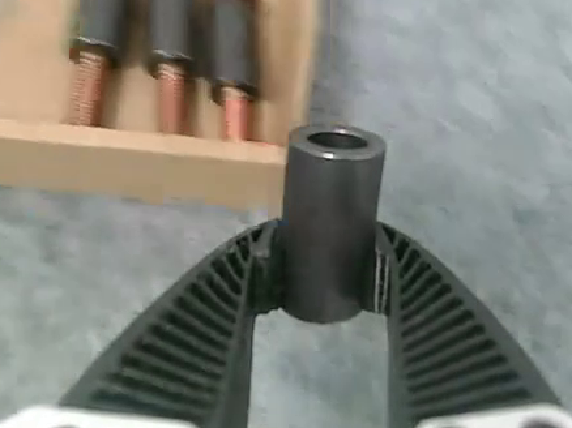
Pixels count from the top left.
For the dark sleeve at (328, 213), is its width over 0.3 in?

yes

Compare the depth of the cardboard box at (131, 162) and the dark sleeve at (328, 213). Which is farther?

the cardboard box

